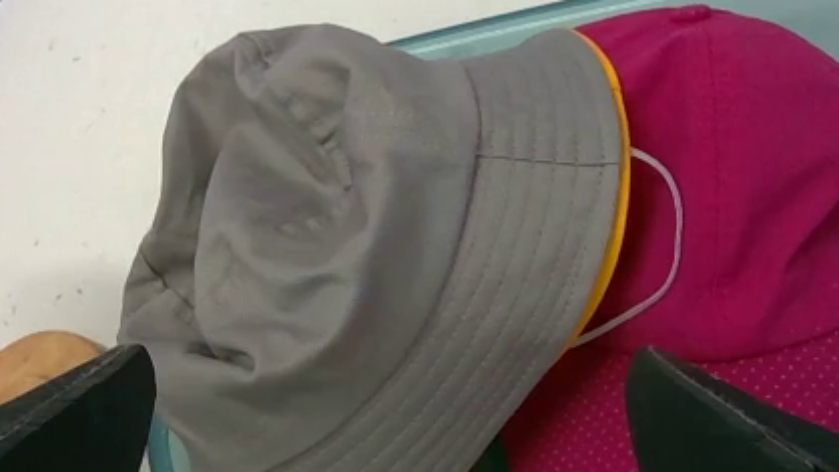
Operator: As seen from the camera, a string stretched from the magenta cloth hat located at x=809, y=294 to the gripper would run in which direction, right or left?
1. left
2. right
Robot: 1
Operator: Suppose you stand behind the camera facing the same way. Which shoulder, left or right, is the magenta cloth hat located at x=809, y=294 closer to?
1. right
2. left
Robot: 1
